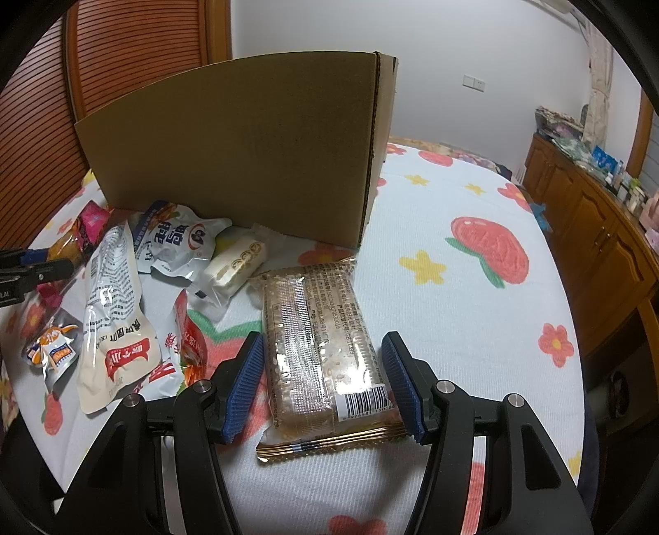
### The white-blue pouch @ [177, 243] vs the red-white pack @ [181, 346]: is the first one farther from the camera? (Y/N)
Y.

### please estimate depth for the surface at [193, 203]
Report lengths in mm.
176 millimetres.

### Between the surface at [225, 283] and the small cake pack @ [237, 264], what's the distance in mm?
14 millimetres.

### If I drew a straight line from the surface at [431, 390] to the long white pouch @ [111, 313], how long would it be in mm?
175 millimetres.

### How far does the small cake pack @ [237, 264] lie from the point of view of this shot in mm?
143 millimetres.

